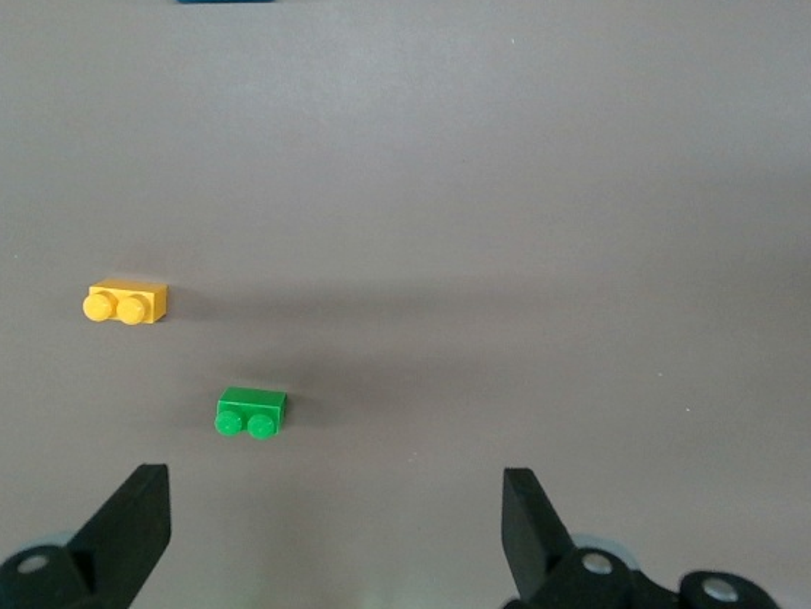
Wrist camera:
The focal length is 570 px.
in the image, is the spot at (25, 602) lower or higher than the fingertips The spot at (25, 602) is lower in the image.
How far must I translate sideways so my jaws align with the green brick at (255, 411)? Estimate: 4.3 inches left.
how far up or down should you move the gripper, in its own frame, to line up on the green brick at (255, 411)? It's 4.7 inches down.
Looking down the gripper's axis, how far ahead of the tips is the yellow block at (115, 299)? Still 14.7 inches.
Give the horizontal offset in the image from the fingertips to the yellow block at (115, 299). 9.3 inches left, roughly.
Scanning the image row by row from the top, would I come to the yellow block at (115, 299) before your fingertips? Yes.
